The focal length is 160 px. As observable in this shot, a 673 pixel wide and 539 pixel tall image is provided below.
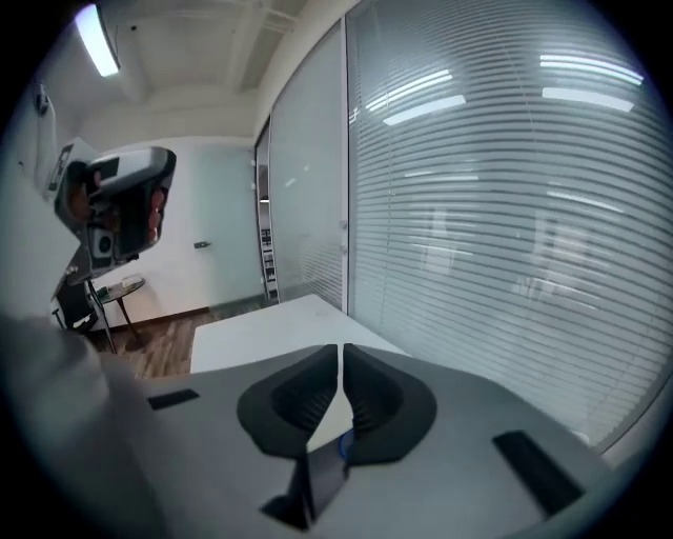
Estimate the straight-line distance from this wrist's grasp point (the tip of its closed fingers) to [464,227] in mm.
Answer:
392

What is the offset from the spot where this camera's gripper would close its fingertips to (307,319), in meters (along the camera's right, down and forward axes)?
(-0.119, 0.166, 0.527)

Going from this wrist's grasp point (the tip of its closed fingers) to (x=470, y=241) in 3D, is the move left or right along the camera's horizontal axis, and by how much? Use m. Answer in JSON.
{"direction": "right", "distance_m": 0.314}

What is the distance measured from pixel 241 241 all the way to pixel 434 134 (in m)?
2.322

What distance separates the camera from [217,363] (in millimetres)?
383

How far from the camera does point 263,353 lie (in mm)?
451

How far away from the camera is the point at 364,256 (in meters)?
0.591

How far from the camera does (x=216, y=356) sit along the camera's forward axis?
0.410 meters

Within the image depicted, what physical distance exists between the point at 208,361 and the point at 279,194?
3.766ft

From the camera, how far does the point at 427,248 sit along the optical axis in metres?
0.397

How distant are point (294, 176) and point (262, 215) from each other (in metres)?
1.411

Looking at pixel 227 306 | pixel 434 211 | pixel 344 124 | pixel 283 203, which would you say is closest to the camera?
pixel 434 211

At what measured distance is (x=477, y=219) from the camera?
11.09 inches

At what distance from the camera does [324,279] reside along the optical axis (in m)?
0.816

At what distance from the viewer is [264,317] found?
63.8 cm

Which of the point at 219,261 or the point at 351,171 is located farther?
the point at 219,261

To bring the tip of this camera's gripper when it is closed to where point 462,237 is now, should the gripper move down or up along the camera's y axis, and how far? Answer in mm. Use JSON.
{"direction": "up", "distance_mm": 122}

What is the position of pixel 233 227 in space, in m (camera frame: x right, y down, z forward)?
(-1.401, -0.519, 1.894)

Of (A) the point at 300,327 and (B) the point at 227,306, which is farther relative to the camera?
(B) the point at 227,306

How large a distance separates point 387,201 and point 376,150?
7.24 inches

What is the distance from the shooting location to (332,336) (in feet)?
1.769

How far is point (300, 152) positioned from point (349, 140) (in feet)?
1.416

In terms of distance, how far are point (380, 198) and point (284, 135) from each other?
3.305ft

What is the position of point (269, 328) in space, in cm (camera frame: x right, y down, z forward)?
(-26.5, 24.3, 56.8)

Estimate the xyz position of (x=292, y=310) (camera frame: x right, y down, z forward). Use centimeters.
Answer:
(-20.7, 20.0, 70.2)

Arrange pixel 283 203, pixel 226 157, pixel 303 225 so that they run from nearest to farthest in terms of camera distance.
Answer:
pixel 303 225
pixel 283 203
pixel 226 157
